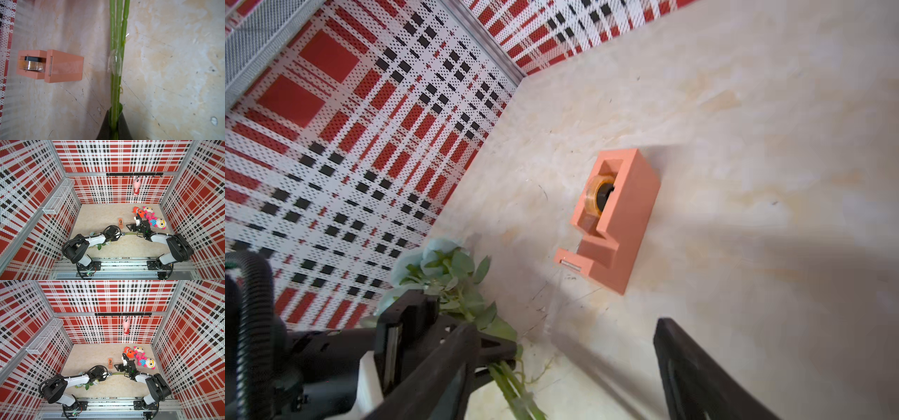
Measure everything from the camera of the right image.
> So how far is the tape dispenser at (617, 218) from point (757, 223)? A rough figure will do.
About 10 cm apart.
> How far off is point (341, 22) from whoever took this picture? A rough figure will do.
Roughly 51 cm from the viewpoint.
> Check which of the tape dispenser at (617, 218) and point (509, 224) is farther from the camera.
Point (509, 224), by depth.
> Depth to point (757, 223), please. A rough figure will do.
It's about 18 cm away.
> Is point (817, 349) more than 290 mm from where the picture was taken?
no
